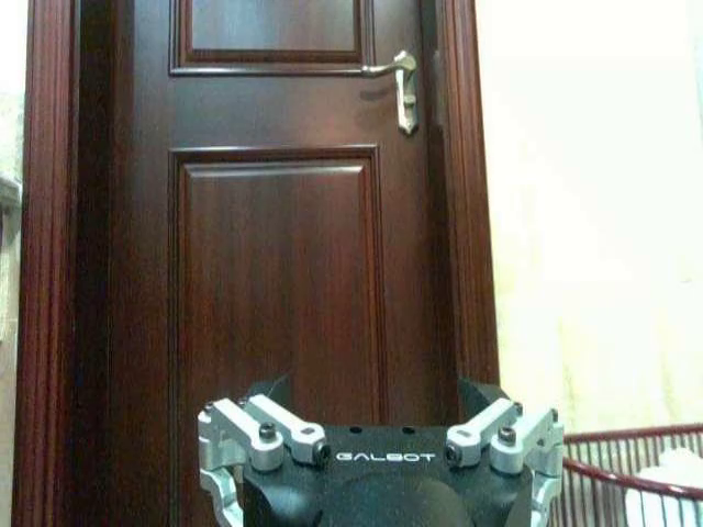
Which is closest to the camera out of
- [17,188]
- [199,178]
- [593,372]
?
[17,188]

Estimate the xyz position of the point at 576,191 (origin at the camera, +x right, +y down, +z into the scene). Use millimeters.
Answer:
(436, -113, 702)

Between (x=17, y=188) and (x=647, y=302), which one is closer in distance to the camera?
(x=17, y=188)

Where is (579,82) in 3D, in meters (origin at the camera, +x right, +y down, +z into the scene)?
(0.458, -0.284, 0.724)

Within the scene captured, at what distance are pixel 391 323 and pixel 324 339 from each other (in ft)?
0.47

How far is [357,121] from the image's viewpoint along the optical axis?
0.79 metres

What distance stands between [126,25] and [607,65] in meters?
1.02

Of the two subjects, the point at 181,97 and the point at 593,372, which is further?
the point at 181,97

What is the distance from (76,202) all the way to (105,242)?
8.9 cm

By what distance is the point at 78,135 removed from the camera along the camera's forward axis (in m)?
0.63

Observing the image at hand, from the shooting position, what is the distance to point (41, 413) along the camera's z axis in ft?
1.89

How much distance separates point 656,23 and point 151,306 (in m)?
1.14

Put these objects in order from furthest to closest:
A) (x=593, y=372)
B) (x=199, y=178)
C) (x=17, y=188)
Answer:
(x=199, y=178) > (x=593, y=372) > (x=17, y=188)

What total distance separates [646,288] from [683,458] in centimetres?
24.1

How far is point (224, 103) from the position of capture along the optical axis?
76.1cm

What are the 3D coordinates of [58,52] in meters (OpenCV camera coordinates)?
(-0.532, -0.288, 0.630)

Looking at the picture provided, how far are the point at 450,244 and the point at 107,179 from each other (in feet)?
2.26

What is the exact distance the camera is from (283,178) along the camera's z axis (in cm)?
76.1

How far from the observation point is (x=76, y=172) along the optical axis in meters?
0.62

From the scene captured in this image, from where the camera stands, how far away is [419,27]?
81.6 cm

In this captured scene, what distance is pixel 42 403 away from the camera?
0.58m

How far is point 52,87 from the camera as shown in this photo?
0.62 metres

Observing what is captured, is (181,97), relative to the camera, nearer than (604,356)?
No
